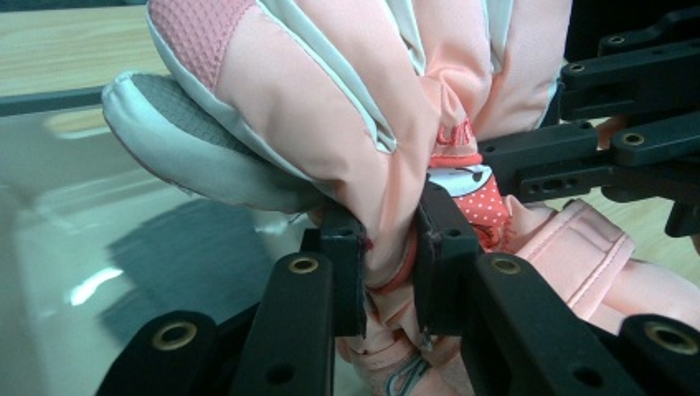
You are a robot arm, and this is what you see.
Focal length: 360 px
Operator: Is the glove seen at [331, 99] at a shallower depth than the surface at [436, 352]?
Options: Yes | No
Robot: Yes
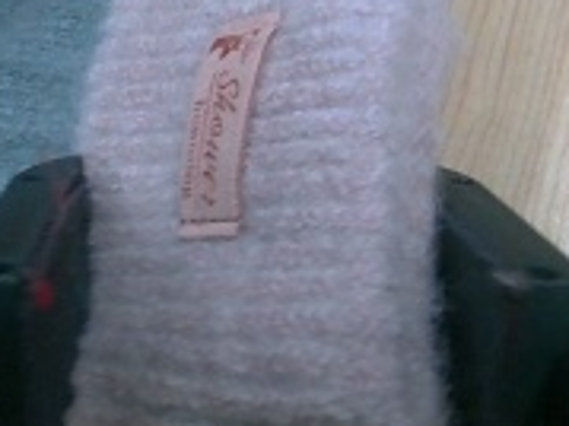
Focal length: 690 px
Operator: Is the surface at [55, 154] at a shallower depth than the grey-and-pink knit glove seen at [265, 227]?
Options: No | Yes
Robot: No
